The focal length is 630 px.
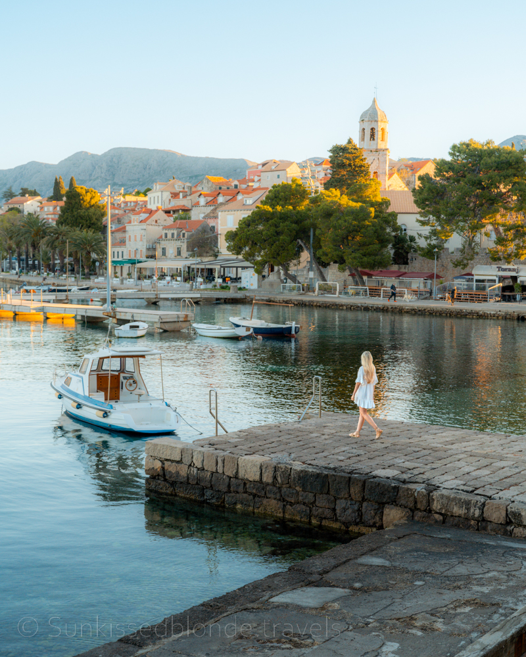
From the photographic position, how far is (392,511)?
32.1 ft

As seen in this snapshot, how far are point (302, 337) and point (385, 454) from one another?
31.1 m

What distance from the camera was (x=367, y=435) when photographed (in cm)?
1303

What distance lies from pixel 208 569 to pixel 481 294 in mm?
60246

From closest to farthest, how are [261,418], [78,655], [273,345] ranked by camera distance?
[78,655]
[261,418]
[273,345]

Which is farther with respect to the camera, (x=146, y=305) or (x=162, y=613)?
(x=146, y=305)

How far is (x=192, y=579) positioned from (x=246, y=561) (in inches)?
39.0

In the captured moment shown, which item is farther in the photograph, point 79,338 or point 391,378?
point 79,338

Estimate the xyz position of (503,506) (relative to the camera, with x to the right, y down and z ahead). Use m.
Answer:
(3.32, 2.46, 8.72)

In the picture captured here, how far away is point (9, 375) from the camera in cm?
2811

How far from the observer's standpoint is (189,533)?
440 inches

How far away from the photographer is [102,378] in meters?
19.6

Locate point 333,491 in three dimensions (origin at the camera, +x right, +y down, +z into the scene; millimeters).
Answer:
(1163, 2677, 10391)

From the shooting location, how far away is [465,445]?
1225 cm

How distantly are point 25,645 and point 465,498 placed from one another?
615 cm

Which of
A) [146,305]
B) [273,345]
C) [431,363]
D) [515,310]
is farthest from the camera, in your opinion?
[146,305]

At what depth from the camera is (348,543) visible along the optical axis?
9.05 meters

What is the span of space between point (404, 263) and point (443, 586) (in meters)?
71.1

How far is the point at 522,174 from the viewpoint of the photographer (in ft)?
200

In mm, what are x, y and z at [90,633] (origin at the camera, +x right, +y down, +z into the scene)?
(-2223, 3933, 8133)

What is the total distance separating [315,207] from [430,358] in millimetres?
41203

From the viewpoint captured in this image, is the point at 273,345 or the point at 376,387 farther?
the point at 273,345

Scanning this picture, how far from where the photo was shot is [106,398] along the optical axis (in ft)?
62.7
